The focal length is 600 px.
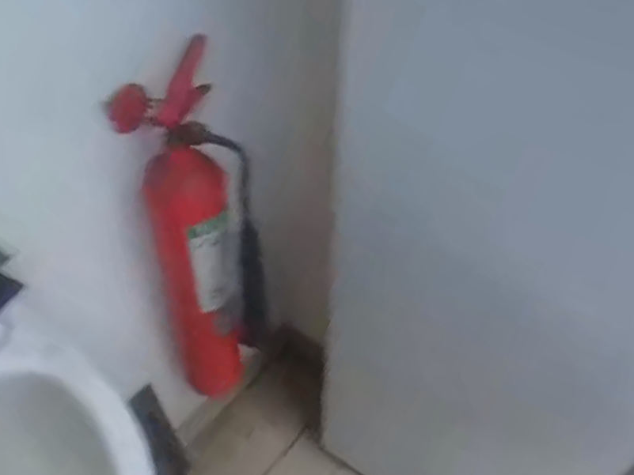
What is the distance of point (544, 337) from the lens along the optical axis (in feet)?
2.723

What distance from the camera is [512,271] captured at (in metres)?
0.783

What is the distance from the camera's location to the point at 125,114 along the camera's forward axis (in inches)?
29.48

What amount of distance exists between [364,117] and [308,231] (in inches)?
16.34

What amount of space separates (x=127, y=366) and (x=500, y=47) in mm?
960

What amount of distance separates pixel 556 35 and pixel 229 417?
1119 mm

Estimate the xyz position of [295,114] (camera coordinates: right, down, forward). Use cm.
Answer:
(-3.1, -17.6, 85.8)

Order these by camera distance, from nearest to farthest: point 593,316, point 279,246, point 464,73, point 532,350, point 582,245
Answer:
point 464,73, point 582,245, point 593,316, point 532,350, point 279,246

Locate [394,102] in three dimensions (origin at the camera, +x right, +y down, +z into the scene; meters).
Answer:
(0.087, -0.152, 0.671)

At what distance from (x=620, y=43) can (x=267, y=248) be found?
2.647ft

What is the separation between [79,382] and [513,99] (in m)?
0.511

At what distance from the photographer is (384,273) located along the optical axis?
2.923 ft

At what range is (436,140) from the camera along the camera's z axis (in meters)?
0.682

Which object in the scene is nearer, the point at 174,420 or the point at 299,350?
the point at 174,420

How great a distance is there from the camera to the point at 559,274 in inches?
29.40

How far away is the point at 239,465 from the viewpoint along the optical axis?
1327 mm

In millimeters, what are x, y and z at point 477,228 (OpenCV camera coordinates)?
(205, -12, 762)

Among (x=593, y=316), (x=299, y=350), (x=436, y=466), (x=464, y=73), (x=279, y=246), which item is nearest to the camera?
(x=464, y=73)

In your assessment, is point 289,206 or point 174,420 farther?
point 174,420

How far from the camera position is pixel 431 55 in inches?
22.78

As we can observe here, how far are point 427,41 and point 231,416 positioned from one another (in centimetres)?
102.6

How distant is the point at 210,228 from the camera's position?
2.580 feet
